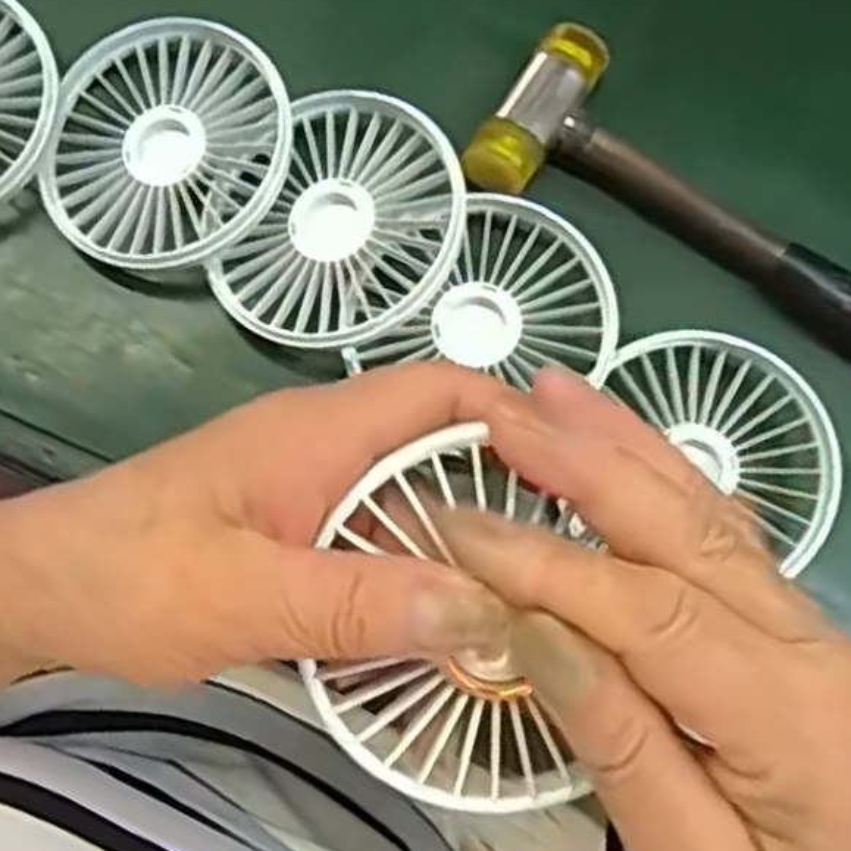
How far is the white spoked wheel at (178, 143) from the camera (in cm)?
36.0
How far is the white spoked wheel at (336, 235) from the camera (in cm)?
35.1
